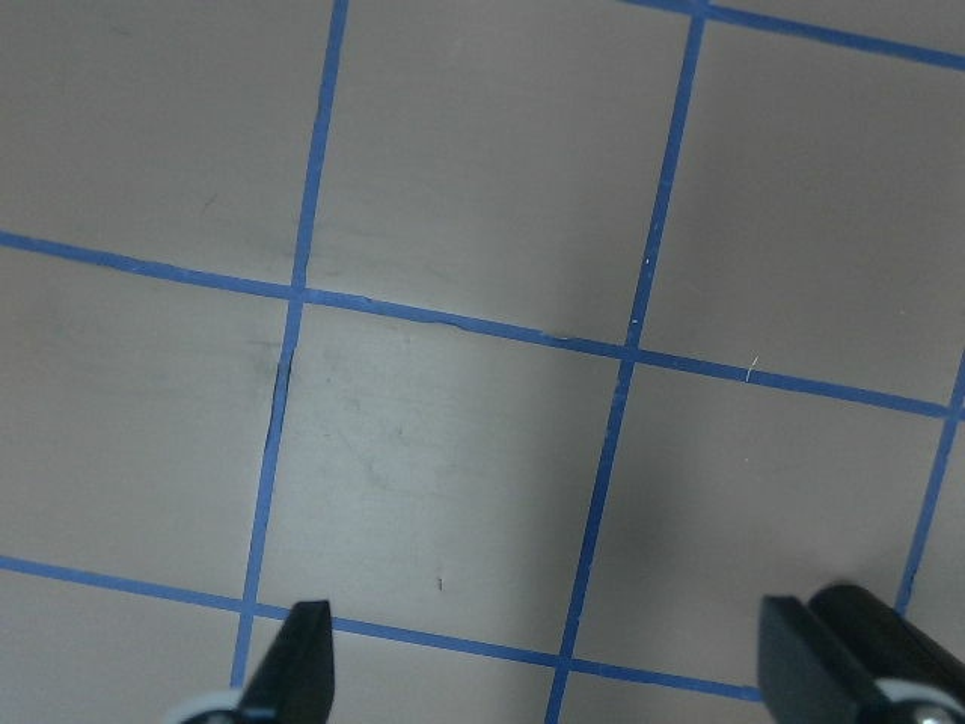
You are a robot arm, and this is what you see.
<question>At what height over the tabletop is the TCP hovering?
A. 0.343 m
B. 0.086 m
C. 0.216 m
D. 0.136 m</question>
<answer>A.</answer>
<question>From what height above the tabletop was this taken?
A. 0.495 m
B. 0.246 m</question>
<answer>A.</answer>
